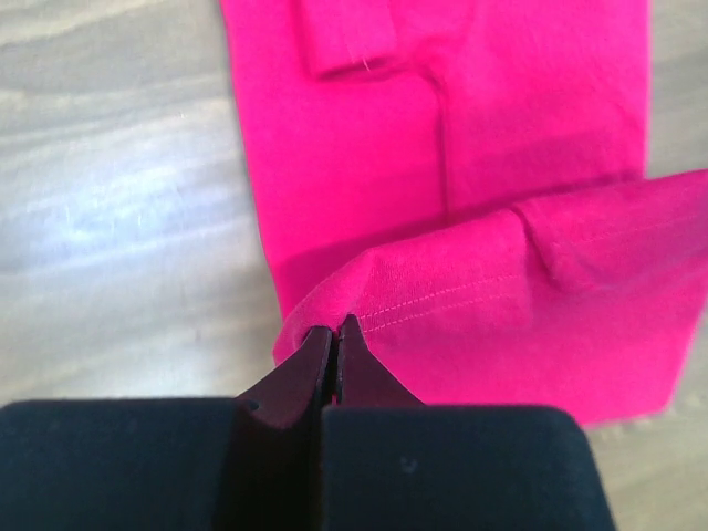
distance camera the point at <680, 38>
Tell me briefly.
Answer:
It's 23.9 cm away.
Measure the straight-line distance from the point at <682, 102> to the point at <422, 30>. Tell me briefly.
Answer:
Roughly 16.5 cm.
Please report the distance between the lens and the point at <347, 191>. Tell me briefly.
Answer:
Close to 21.5 cm.
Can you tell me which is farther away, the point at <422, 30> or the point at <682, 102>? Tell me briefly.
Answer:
the point at <682, 102>
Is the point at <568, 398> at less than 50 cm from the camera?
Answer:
Yes
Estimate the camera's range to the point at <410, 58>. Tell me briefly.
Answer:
Depth: 20.3 cm.
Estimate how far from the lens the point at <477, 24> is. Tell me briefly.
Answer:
I'd estimate 20.6 cm.
